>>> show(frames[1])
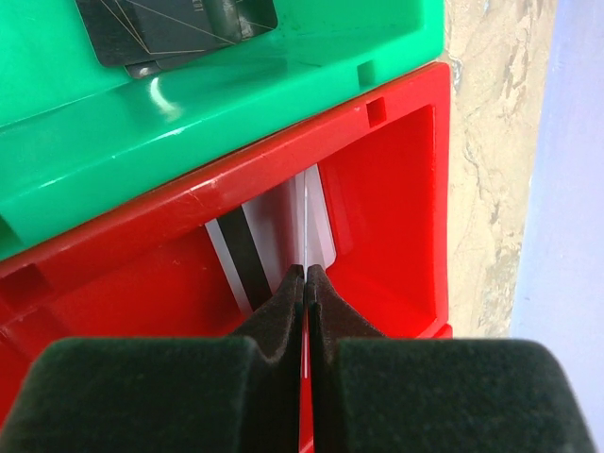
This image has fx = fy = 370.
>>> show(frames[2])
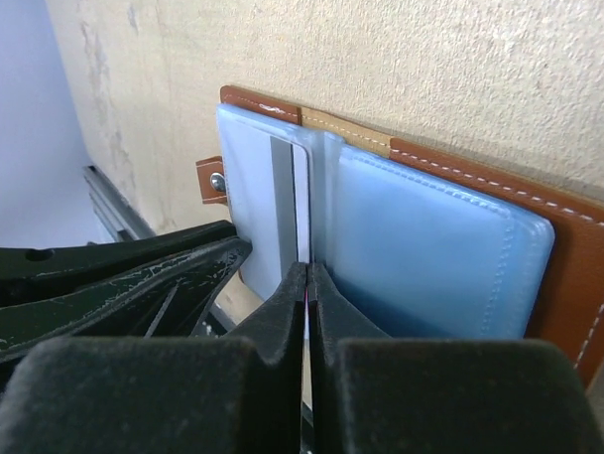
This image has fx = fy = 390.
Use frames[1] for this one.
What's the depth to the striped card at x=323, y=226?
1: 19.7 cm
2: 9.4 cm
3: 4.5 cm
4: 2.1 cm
1
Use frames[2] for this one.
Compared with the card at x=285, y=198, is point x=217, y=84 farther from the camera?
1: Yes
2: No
1
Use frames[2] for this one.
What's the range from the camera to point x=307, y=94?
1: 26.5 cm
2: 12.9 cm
2
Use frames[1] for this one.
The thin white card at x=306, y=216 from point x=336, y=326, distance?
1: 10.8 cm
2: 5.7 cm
1
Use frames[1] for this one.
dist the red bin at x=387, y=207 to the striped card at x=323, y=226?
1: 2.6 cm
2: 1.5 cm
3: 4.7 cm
3
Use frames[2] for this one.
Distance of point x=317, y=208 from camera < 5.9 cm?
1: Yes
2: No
2
